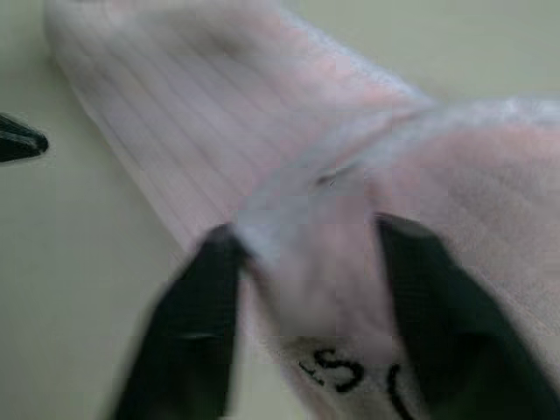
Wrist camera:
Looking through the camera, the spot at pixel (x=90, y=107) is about 185 mm away.
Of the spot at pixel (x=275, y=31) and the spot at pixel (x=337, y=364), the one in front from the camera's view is the spot at pixel (x=337, y=364).
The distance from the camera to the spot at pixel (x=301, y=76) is 172 mm.
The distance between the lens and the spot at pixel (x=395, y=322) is 79 mm.
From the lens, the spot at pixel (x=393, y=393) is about 82 mm away.
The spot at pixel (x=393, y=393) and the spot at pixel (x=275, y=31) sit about 186 mm from each other.
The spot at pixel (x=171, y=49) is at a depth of 198 mm.
